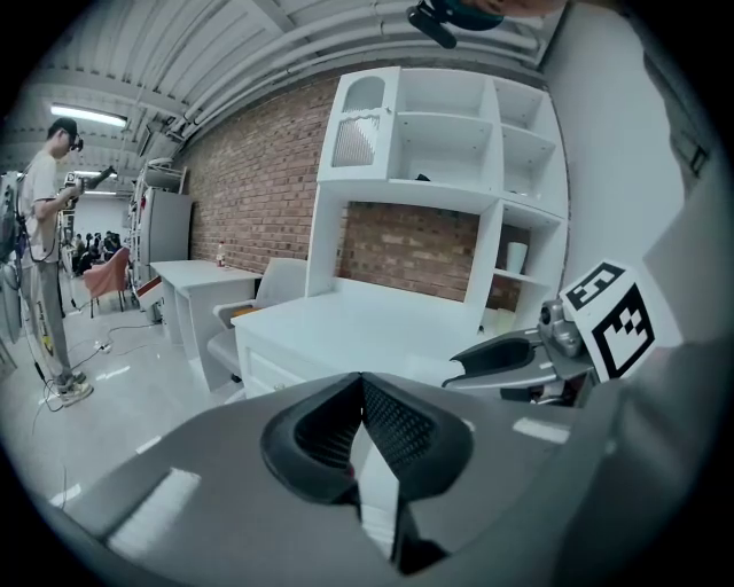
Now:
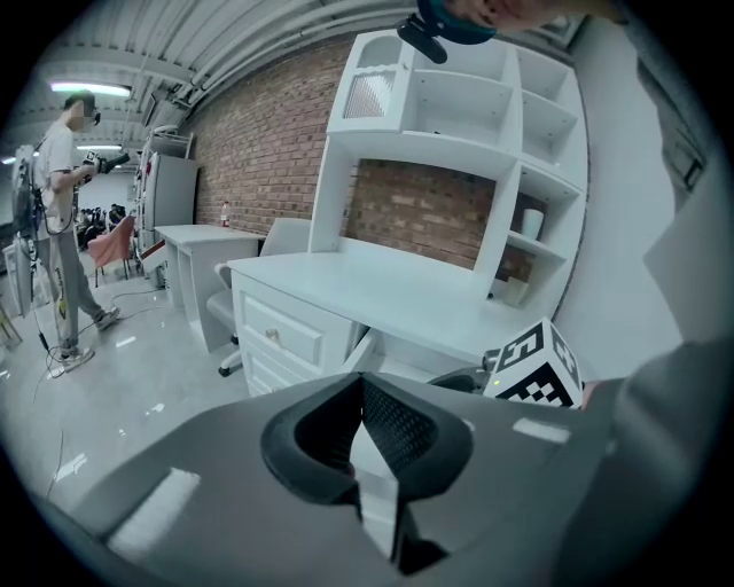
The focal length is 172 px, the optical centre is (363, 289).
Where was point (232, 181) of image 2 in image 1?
[226, 219]
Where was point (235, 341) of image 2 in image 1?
[236, 379]
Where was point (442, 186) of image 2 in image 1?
[428, 223]
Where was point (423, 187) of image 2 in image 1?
[411, 225]
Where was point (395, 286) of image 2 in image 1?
[390, 332]
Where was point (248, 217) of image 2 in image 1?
[243, 255]
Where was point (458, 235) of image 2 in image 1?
[446, 269]
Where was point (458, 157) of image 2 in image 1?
[442, 199]
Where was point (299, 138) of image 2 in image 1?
[290, 179]
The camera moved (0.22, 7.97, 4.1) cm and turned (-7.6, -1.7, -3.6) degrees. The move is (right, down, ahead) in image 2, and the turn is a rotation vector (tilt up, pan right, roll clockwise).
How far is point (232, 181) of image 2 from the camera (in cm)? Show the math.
Match in image 1: (226, 219)
Lens distortion: too large to triangulate
Depth ≈ 120.6 cm
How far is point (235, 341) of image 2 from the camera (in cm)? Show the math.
Match in image 1: (236, 379)
Lens distortion: too large to triangulate
Depth ≈ 102.0 cm
